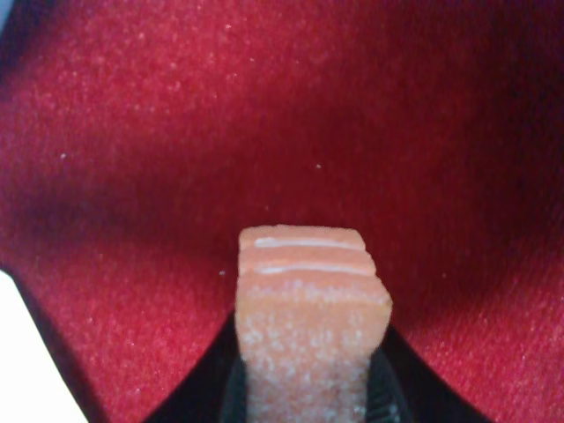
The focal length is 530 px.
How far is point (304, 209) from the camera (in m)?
0.122
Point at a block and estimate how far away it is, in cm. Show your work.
Position in the image: (307, 299)
Endpoints: (235, 323), (388, 323)
Size in the image = 388 - 235 = 153 px
Physical size ≈ 2.7 cm
Depth = focal length * physical size / size in the image = 530 * 2.7 / 153 = 9.4 cm
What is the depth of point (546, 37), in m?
0.113
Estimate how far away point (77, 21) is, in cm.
10.6
